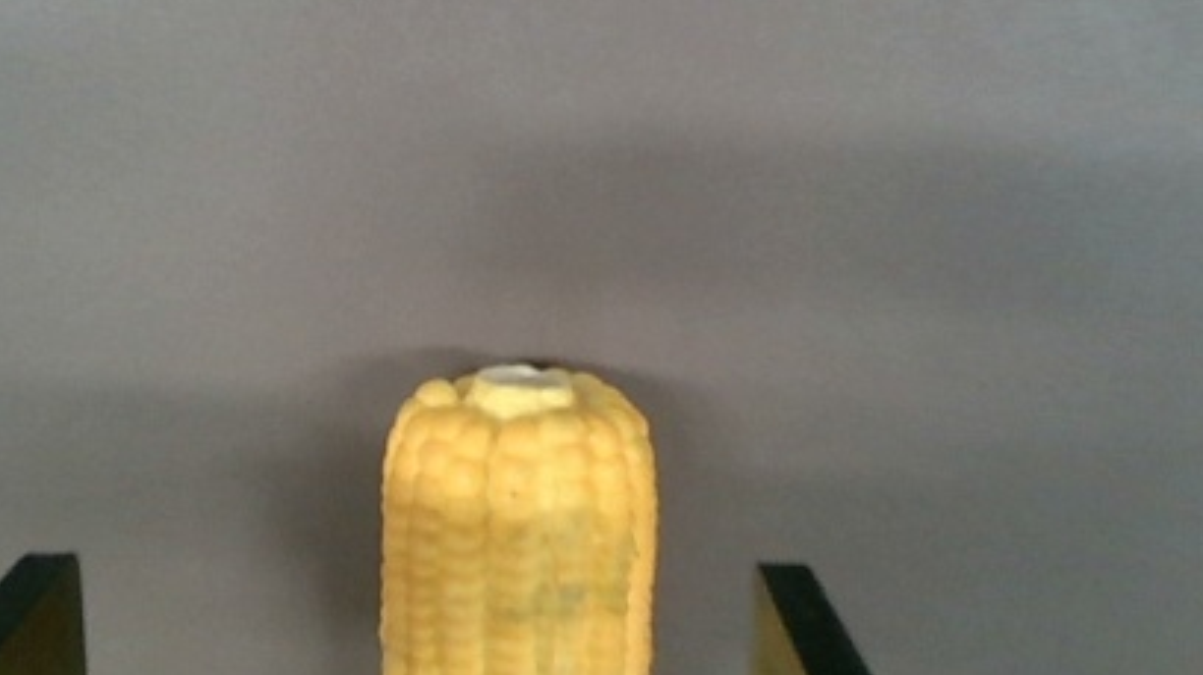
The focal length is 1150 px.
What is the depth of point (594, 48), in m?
0.23
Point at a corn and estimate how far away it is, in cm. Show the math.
Position in the image: (517, 464)
Endpoints: (381, 618), (649, 624)
Apparent span = √((649 - 381)² + (624 - 618)²) = 268 px
Physical span ≈ 4.9 cm
Depth = focal length · physical span / apparent span = 1150 · 4.9 / 268 = 21.0 cm
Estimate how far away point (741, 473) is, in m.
0.24
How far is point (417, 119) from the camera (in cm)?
22.8
